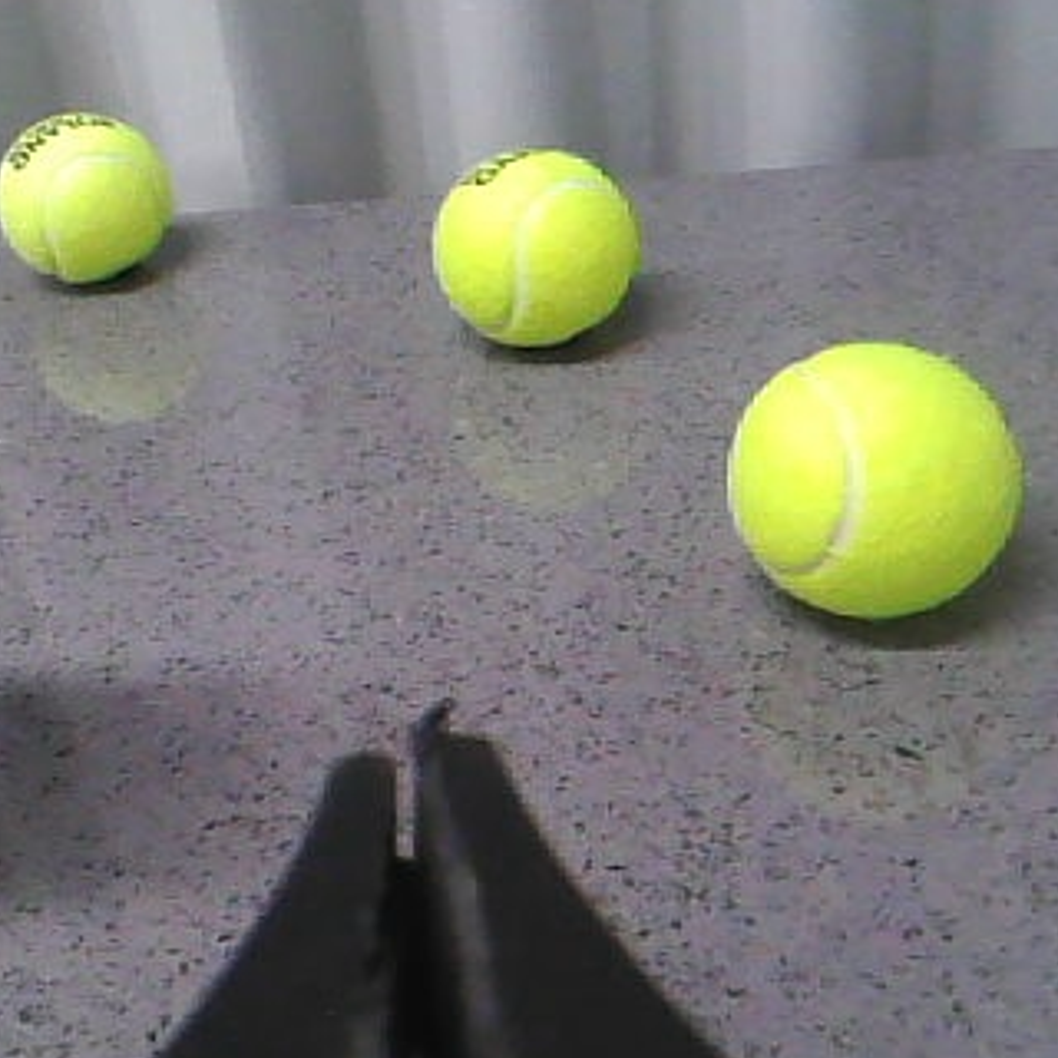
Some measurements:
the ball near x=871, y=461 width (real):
2.6 inches.
